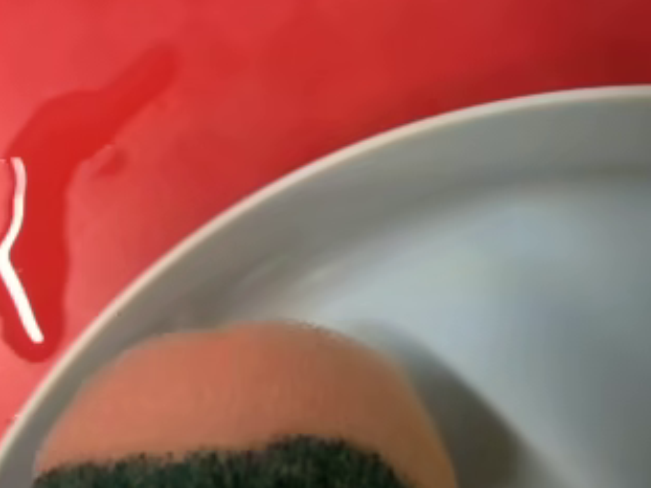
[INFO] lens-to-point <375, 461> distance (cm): 7.8
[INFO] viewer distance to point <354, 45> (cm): 11.5
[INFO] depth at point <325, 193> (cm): 10.2
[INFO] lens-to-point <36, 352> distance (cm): 10.8
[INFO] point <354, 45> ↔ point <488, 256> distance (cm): 4.1
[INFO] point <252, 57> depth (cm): 11.5
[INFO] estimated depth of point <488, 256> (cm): 10.4
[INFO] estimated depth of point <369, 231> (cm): 10.4
